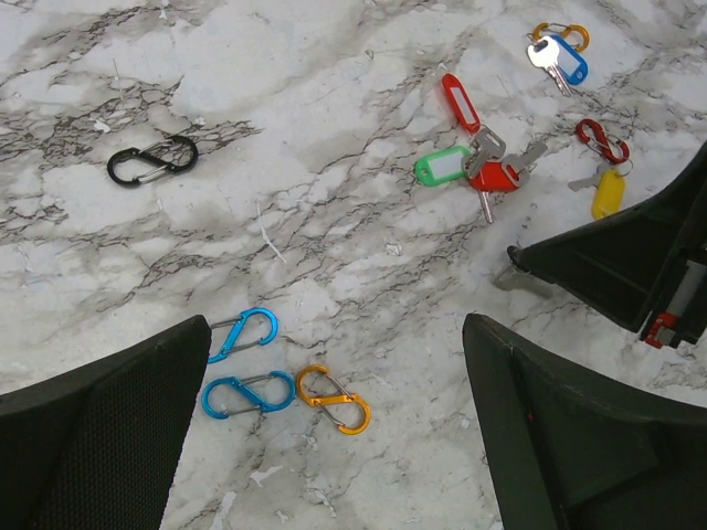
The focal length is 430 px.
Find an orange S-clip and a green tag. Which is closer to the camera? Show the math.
Orange S-clip: at (323, 402), depth ≈ 25.5 cm
Green tag: at (438, 168), depth ≈ 30.7 cm
Compare the depths: 25.5 < 30.7
Answer: orange S-clip
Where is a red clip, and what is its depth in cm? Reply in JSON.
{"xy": [600, 137], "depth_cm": 35.5}
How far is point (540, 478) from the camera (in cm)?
8.9
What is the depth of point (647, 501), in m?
0.061
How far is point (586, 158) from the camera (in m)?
0.350
